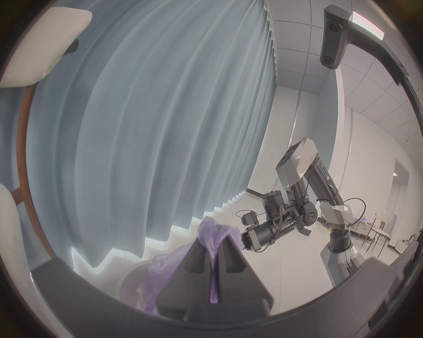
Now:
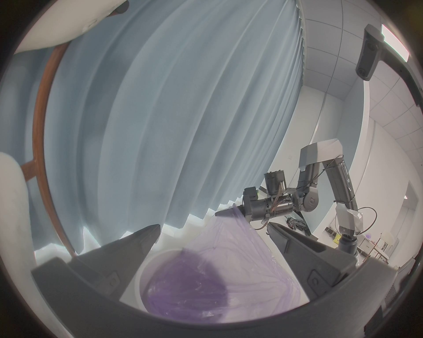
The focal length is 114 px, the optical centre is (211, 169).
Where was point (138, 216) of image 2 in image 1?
[120, 233]
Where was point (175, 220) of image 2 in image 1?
[159, 233]
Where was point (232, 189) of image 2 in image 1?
[216, 195]
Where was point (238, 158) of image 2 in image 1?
[215, 165]
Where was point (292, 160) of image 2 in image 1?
[274, 159]
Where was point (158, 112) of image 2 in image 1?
[125, 131]
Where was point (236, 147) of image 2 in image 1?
[209, 155]
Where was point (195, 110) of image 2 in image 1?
[157, 126]
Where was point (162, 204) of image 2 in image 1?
[139, 218]
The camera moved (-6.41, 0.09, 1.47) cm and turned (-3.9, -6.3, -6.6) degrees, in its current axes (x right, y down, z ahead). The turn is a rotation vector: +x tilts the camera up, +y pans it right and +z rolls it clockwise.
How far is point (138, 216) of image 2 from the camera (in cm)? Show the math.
Match in image 1: (120, 233)
Lens distortion: too large to triangulate
Depth ≈ 40.6 cm
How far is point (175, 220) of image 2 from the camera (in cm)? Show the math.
Match in image 1: (159, 233)
Lens distortion: too large to triangulate
Depth ≈ 54.3 cm
